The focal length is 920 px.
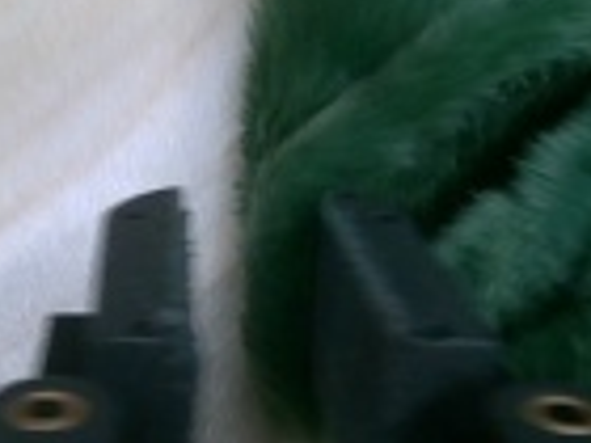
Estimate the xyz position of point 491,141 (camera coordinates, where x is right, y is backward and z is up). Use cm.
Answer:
(2.1, -10.2, 0.9)

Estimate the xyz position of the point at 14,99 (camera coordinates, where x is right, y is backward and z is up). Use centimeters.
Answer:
(-4.2, -13.2, 1.8)

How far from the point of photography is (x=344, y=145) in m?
0.102

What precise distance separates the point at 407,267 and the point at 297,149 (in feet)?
0.079

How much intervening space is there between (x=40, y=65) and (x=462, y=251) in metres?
0.072

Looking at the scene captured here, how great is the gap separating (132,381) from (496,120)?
0.162 feet

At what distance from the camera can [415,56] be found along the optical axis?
0.107m

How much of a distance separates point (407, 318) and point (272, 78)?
56 millimetres

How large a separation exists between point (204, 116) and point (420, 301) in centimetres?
6.5

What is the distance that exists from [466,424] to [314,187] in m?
0.033

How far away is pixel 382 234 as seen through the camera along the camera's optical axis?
92mm

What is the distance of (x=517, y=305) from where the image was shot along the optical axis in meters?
0.098

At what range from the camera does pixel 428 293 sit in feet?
0.271

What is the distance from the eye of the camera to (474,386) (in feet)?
0.252

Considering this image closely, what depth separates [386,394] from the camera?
0.252 ft

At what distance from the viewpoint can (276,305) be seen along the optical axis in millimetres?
100

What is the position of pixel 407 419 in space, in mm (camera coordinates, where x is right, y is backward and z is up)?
(9, -77, -16)

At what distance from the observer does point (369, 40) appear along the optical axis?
0.116 meters
